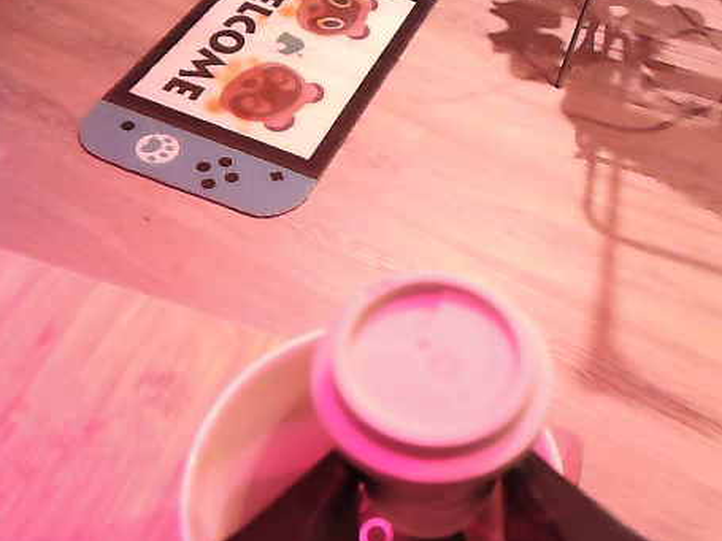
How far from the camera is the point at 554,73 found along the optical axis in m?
1.529

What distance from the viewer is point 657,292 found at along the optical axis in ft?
3.941

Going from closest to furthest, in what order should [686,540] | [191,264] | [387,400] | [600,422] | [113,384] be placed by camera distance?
[387,400] < [113,384] < [686,540] < [600,422] < [191,264]

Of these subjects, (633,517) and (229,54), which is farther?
(229,54)

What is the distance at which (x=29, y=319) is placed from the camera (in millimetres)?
263

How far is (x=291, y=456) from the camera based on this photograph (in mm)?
193

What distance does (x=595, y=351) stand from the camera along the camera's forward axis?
1.123 metres

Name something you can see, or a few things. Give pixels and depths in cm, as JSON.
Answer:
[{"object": "wooden floor", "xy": [713, 295], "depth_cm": 120.4}, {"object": "pale capsule", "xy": [432, 376], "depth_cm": 9.8}]

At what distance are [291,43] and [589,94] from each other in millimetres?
629

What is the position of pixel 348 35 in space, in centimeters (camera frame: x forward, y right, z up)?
(153.6, -2.5, 49.4)

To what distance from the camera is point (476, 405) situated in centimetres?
9.4

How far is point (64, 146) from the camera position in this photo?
50.75 inches

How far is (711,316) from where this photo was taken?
46.39 inches

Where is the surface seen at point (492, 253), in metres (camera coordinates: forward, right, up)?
(1.222, 0.227, 0.030)

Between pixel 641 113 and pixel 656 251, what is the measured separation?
370 mm

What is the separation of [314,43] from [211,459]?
1.447 m

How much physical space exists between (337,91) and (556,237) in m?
0.518

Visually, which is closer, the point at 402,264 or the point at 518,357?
the point at 518,357
